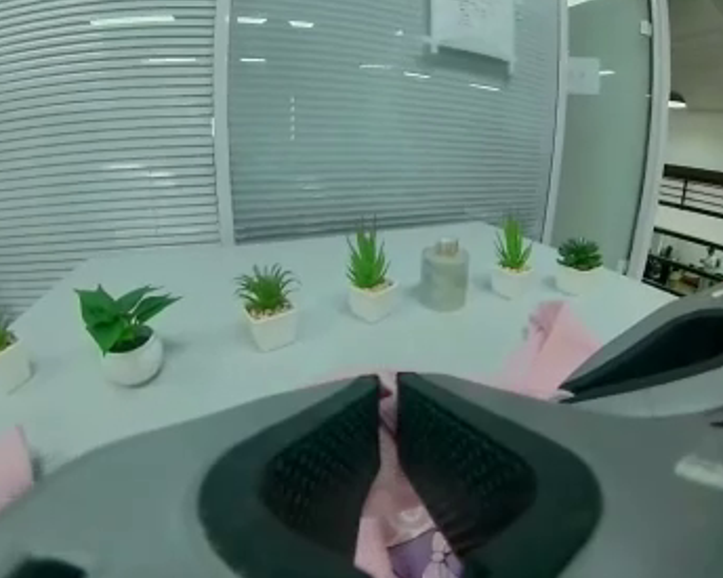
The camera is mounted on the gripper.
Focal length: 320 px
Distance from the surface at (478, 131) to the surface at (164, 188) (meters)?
0.863
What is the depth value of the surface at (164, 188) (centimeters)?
62.6
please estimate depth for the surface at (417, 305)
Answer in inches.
17.4
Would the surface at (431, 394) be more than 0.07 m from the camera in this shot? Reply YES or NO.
YES
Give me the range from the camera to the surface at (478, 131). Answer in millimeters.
834
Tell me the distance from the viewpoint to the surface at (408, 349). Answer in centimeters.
35.6
